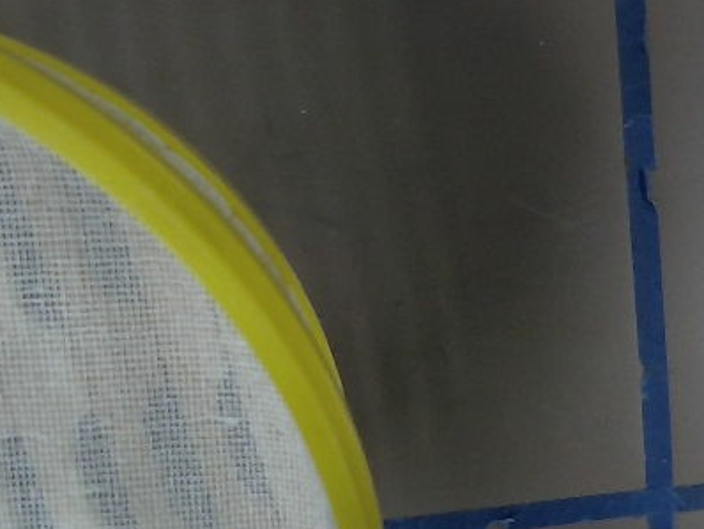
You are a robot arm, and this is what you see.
In this image, the depth of the spot at pixel <404, 101> is roughly 11 inches.
Looking at the spot at pixel <623, 414> and the spot at pixel <271, 506>, the camera sits closer to the spot at pixel <271, 506>.
In this image, the depth of the spot at pixel <596, 223> is roughly 11 inches.
The estimated distance from the spot at pixel <596, 223> to the spot at pixel <623, 414> is 3 inches.
As far as I can tell, the spot at pixel <46, 16> is 10 inches from the camera.
From where the picture was taken, the spot at pixel <501, 501> is about 11 inches away.
The spot at pixel <499, 105> is at a depth of 11 inches.
